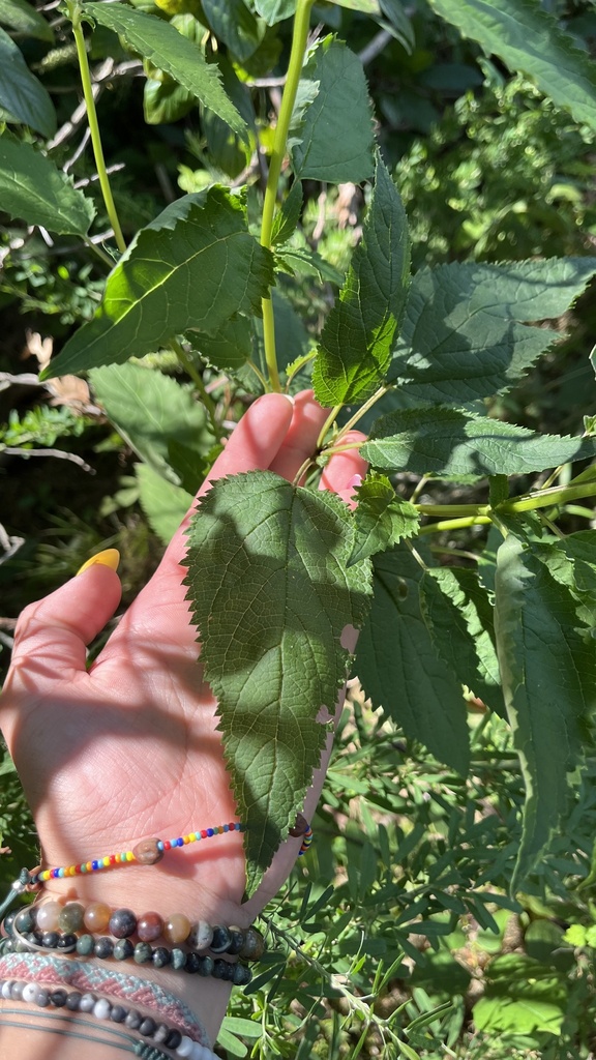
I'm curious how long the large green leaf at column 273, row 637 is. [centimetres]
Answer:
11.2 cm
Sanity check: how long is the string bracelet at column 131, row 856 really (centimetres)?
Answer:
6.9 cm
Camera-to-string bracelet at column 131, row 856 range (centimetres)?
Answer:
30.3 cm
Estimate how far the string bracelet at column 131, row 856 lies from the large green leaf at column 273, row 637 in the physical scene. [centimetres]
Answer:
8.2 cm
